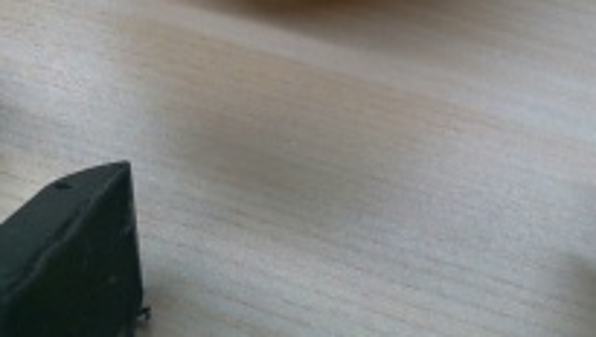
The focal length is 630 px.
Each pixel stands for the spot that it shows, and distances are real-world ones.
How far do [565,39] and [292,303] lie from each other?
0.078m

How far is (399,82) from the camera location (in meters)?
0.123

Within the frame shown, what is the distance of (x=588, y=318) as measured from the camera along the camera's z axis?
10.1 centimetres

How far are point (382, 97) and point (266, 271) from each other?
41 mm

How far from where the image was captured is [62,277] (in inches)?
2.73

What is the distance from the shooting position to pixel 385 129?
4.67 inches

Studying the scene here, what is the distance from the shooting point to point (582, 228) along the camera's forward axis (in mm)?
108

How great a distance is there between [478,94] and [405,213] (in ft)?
0.097

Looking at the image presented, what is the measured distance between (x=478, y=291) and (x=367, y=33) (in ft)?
0.186

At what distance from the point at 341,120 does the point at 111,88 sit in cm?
4.5

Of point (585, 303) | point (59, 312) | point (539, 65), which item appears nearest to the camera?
point (59, 312)

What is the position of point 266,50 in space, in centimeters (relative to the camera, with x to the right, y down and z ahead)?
(-0.6, -2.4, 12.7)

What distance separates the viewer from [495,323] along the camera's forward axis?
101 mm

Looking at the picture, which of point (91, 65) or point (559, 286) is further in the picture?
point (91, 65)

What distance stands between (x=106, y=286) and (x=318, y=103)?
5.7 centimetres

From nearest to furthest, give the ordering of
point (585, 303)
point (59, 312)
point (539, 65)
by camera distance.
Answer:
point (59, 312)
point (585, 303)
point (539, 65)

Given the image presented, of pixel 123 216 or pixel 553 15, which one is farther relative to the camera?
pixel 553 15

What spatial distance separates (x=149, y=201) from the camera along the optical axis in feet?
0.371

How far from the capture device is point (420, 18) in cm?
13.1

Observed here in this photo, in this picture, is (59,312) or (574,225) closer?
(59,312)

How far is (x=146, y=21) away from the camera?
0.131 metres

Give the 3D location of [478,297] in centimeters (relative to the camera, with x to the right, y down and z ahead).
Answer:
(3.0, 2.1, 10.3)

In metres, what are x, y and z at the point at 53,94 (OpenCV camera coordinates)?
(-0.047, -0.014, 0.124)
